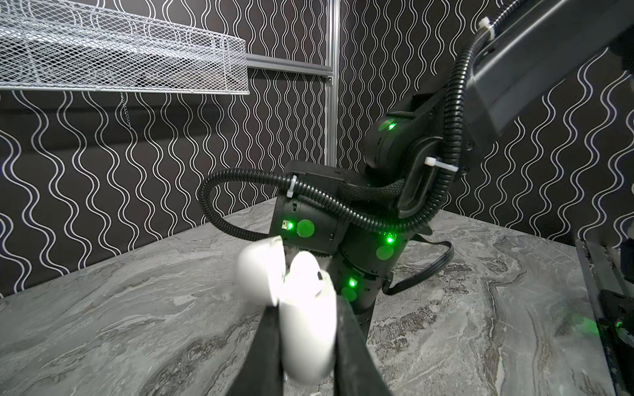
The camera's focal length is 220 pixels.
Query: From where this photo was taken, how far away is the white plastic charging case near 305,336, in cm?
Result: About 7.0 centimetres from the camera.
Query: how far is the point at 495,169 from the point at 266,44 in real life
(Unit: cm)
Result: Close to 72.7 centimetres.
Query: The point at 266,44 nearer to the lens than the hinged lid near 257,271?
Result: no
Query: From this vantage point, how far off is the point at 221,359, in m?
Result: It's roughly 0.278 metres from the lens.
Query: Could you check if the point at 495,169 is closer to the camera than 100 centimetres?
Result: yes
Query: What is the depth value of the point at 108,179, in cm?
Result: Maybe 47.1 centimetres.
